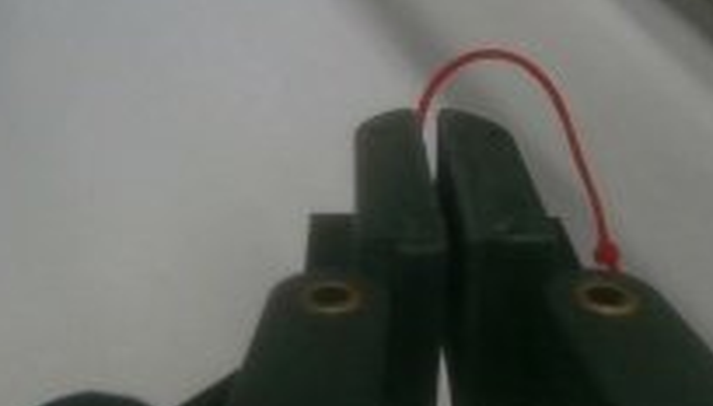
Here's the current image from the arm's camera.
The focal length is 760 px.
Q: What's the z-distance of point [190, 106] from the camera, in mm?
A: Close to 196 millimetres.
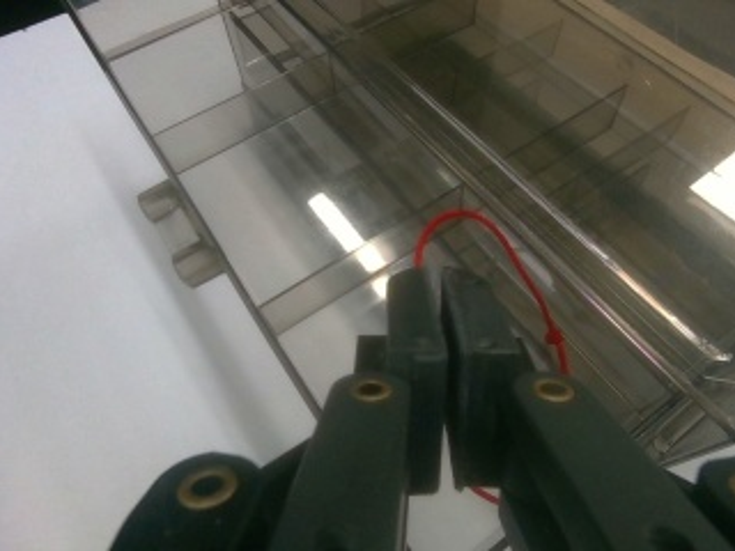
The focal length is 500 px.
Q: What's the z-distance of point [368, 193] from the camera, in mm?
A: Close to 250 millimetres.
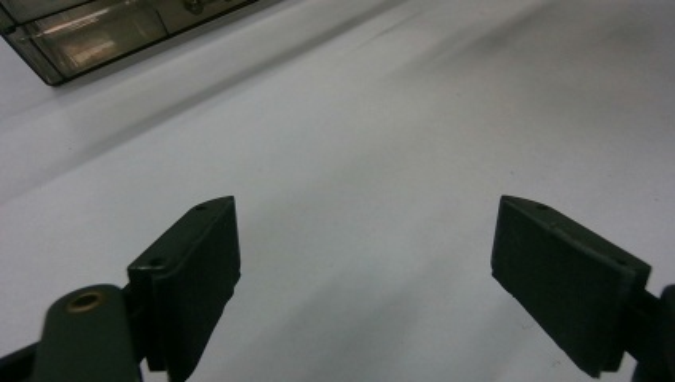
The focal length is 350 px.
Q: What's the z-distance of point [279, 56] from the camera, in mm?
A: Close to 239 millimetres.
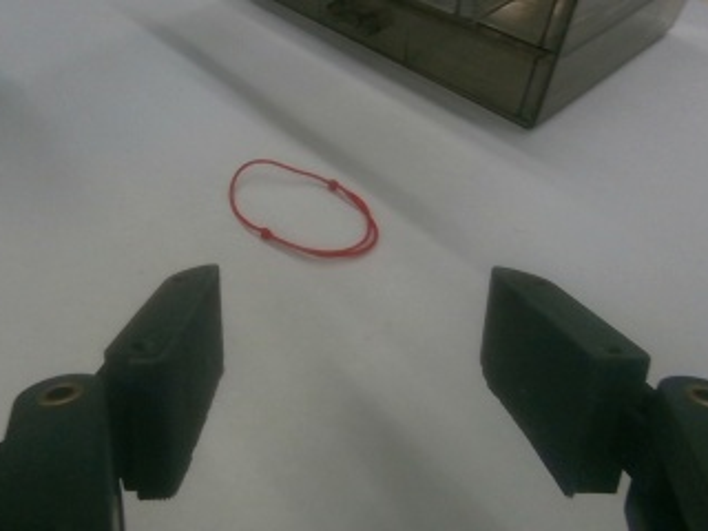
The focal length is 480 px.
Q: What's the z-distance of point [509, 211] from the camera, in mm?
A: Close to 212 millimetres.
